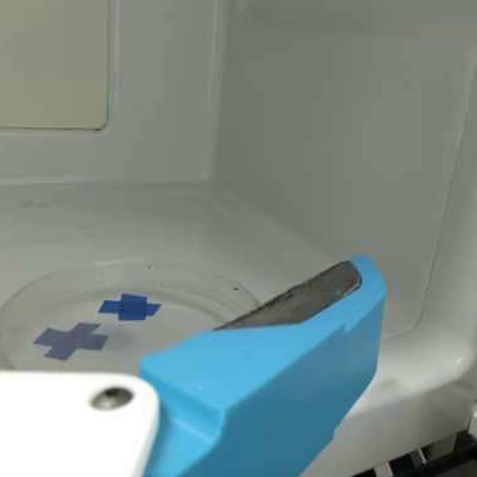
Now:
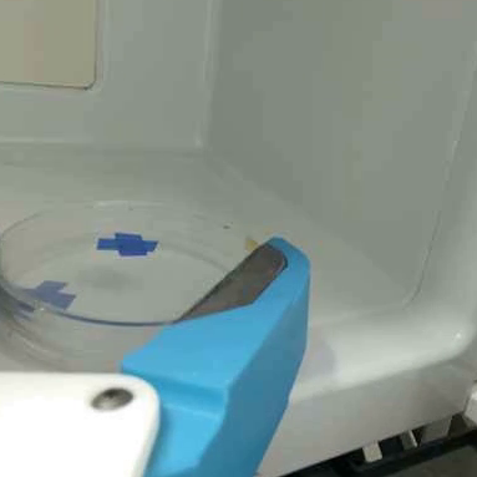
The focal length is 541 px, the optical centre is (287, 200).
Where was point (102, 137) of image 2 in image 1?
[114, 174]
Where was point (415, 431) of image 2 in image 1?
[423, 449]
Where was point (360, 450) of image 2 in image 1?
[372, 470]
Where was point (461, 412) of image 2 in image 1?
[465, 430]
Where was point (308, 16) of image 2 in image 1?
[307, 61]
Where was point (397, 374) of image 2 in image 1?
[405, 398]
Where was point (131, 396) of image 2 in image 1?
on the gripper
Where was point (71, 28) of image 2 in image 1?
[83, 74]
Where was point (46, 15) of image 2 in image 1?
[60, 63]
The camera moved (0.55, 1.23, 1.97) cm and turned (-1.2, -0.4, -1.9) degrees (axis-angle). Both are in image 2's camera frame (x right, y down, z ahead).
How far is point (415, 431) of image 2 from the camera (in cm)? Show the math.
Match in image 1: (423, 449)
Lens distortion: small
With the camera's turn undone = (423, 449) rotated by (1.2, 0.4, 1.9) degrees = (418, 440)
Shift in y = 440 - 431 = 9 px, too small to triangulate
Depth by eye ≈ 22.5 cm
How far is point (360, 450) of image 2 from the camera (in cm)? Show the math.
Match in image 1: (372, 470)
Lens distortion: small
With the camera's turn undone = (372, 470) rotated by (1.2, 0.4, 1.9) degrees = (366, 459)
Shift in y = 459 - 450 = 9 px, too small to triangulate
Depth by eye ≈ 21.4 cm
